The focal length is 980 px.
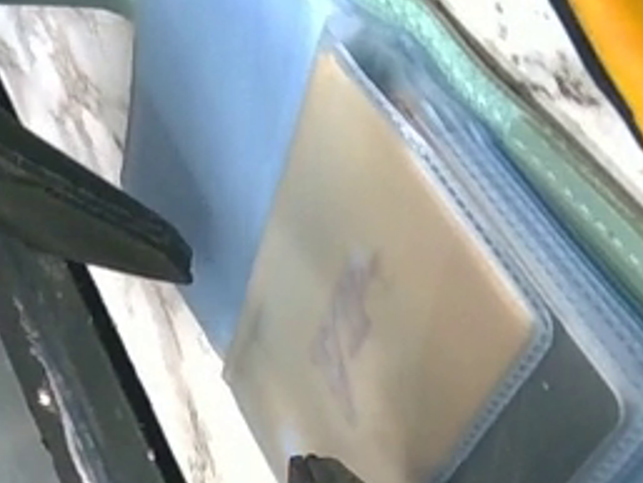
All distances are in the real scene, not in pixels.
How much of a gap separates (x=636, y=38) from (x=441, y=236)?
4.3 cm

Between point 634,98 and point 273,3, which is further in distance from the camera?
point 273,3

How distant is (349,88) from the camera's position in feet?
0.481

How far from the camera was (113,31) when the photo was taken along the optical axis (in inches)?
9.71

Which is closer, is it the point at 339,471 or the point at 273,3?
the point at 339,471

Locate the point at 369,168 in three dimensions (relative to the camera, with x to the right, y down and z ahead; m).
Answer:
(0.006, -0.010, 0.147)

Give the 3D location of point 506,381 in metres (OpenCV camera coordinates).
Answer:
(0.023, 0.018, 0.129)

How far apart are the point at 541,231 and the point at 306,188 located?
4.8cm

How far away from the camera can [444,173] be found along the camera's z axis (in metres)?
0.135

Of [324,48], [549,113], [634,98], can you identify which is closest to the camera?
[634,98]

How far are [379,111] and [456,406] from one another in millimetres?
43

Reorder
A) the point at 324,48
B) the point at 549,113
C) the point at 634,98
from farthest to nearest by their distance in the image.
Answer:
1. the point at 324,48
2. the point at 549,113
3. the point at 634,98

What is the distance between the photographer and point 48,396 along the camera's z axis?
39.3 centimetres

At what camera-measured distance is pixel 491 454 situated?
0.135 metres

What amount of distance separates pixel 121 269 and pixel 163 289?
0.173 ft

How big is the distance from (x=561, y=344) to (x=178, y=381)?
6.52 inches

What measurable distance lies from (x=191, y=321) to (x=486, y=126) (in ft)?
0.427

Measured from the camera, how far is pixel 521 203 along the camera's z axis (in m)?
0.128

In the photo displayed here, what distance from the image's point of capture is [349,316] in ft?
0.524

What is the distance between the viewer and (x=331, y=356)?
0.550 feet

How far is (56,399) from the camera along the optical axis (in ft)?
1.261

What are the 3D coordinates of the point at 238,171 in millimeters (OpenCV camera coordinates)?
(-16, -13, 183)
